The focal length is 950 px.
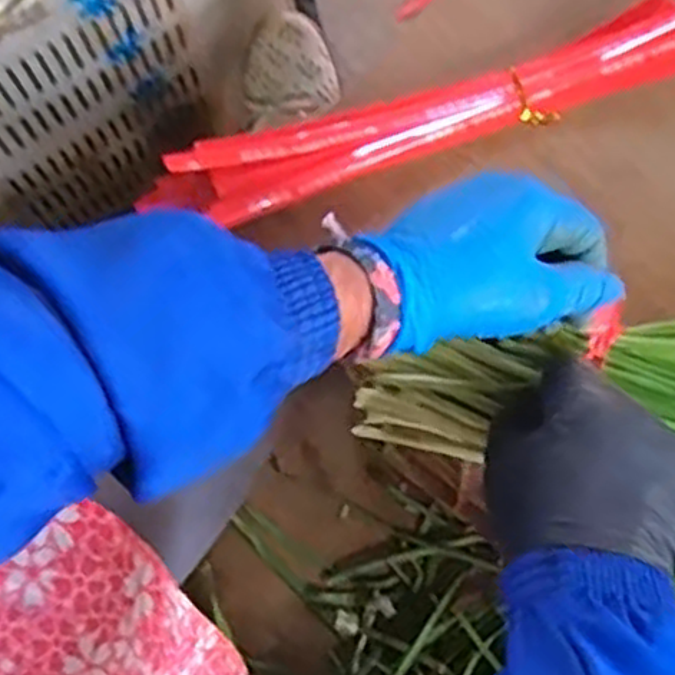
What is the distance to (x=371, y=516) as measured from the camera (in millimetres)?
793

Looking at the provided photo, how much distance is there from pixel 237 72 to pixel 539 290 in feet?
1.702

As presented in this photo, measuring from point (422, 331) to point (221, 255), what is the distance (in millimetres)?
88

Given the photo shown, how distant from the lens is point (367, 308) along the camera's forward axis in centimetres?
36.0

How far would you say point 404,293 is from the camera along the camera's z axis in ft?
1.196

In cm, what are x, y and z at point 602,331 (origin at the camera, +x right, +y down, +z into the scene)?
(12.4, -0.3, 43.8)

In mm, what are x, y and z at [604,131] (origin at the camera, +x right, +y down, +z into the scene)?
(154, -119, 547)

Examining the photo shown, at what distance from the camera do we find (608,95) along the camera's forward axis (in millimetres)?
550

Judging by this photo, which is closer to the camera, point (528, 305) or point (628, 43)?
point (528, 305)

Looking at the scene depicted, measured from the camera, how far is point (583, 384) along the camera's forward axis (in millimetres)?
385

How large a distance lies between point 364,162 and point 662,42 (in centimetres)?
18.6

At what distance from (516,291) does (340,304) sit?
0.074 metres

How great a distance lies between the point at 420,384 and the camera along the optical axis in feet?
1.494

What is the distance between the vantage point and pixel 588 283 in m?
0.405

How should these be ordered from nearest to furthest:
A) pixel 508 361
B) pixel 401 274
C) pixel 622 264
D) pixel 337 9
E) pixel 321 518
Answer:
pixel 401 274
pixel 508 361
pixel 622 264
pixel 321 518
pixel 337 9

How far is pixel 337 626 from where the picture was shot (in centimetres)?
74.8

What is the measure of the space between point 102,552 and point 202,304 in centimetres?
19.5

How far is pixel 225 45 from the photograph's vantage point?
0.803 metres

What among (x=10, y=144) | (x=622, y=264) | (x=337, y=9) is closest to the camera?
(x=622, y=264)

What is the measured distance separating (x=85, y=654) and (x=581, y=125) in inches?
15.31

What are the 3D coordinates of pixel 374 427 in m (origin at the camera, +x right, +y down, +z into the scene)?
(0.019, 0.046, 0.481)

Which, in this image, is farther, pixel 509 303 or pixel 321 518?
pixel 321 518

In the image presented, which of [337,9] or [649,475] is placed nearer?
[649,475]
